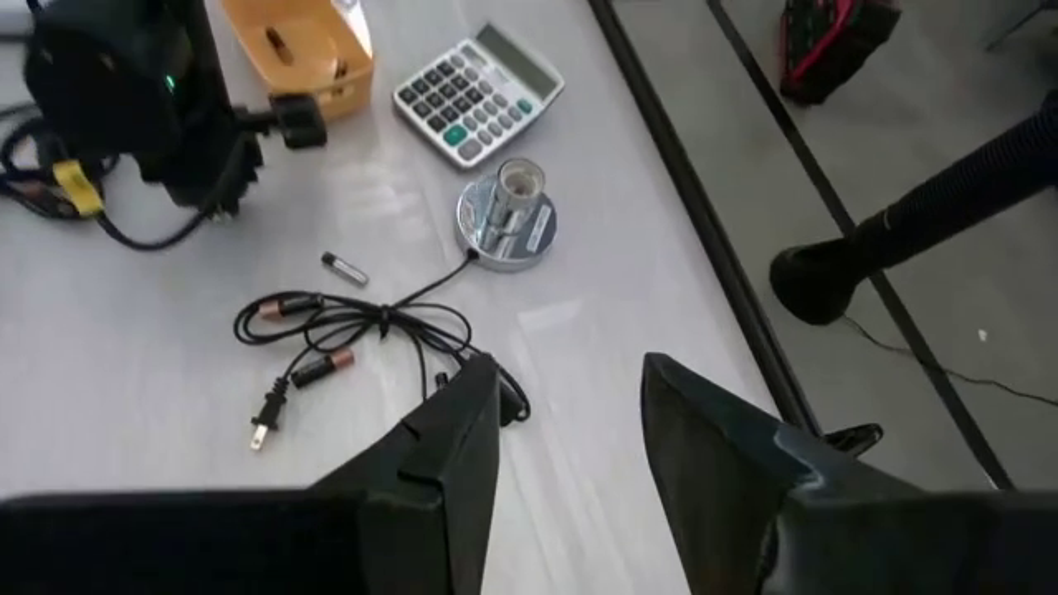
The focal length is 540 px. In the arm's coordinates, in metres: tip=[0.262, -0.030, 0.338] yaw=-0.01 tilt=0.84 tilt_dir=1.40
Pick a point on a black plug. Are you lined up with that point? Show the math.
Black plug: pixel (266, 422)
Spot straight below the gripper: (462, 521)
Error right in the image ≈ -0.151 m
Error up in the image ≈ 0.062 m
Image right, in the arm's axes = (cos(yaw), sin(yaw)) = (cos(-0.01), sin(-0.01)) = (1.000, -0.010)
Image up, in the arm's axes = (-sin(yaw), cos(yaw)) = (0.010, 1.000)
Move = error right * image right + error up * image up = -0.151 * (1.000, -0.010) + 0.062 * (0.010, 1.000) = (-0.150, 0.064) m
Target = tip + move = (0.262, -0.030) + (-0.150, 0.064) = (0.112, 0.034) m
Distance to move = sqrt((-0.150)^2 + 0.064^2) = 0.163 m
Lined up (within 0.02 m)? 0.163 >= 0.02, so no
